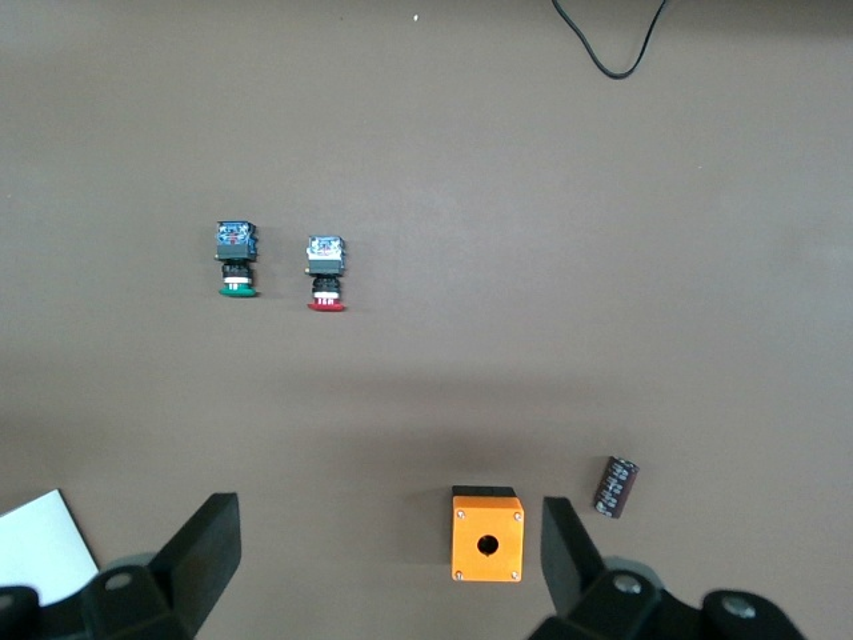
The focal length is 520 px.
TCP delta to the orange box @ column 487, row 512: right: 2.9 inches, down: 7.2 inches, forward: 14.0 inches
